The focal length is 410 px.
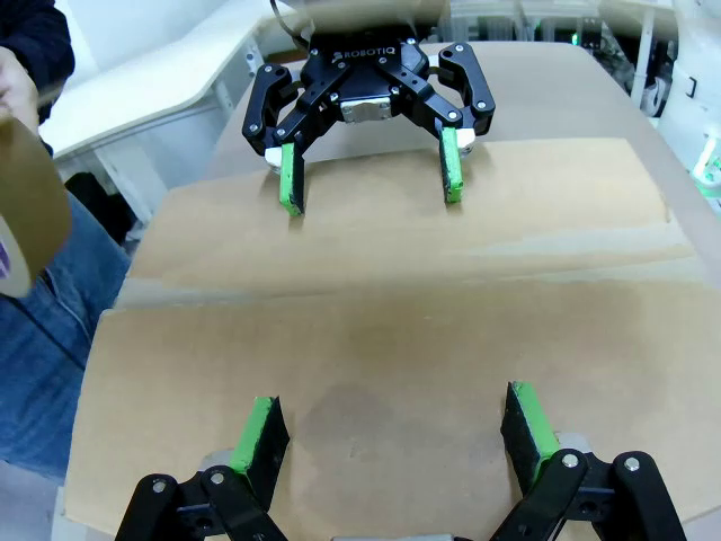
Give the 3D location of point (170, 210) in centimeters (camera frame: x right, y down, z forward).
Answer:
(-14.0, -4.9, 27.6)

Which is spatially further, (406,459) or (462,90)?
(462,90)

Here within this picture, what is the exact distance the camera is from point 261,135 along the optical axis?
0.753ft

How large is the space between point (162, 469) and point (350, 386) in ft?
0.290

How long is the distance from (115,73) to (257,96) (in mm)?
1225

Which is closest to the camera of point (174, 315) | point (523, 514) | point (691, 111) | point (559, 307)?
point (523, 514)

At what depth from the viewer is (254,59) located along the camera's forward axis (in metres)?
1.394

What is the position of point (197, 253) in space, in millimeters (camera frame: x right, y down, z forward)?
(-101, -15, 240)

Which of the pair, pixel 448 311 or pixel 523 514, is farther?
pixel 448 311

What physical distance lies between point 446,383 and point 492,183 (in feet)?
0.441

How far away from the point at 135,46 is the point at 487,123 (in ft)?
5.540

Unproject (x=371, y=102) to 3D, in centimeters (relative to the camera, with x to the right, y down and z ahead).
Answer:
(0.7, -10.3, 22.6)

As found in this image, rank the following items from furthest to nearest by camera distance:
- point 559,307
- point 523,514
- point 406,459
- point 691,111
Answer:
point 691,111
point 559,307
point 406,459
point 523,514

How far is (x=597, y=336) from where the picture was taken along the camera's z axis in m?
0.155

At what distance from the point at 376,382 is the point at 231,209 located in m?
0.163

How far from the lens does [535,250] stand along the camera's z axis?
19.7 cm

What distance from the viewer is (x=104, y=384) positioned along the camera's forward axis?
17.9 cm

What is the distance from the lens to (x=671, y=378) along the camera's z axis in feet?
0.437

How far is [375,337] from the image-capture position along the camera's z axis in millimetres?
175

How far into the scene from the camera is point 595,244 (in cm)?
19.2

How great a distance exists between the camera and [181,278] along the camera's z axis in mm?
227

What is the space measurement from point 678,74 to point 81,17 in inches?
67.34

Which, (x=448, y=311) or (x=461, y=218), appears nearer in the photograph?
(x=448, y=311)
